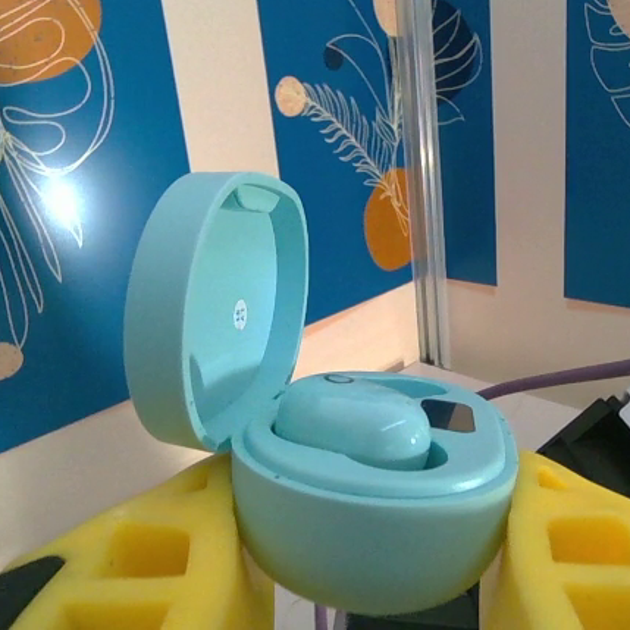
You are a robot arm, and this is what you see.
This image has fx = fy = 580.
the seated bud estimated length: 2.0 centimeters
line length the seated bud near (351, 433) to the case near (367, 513): 1.2 centimeters
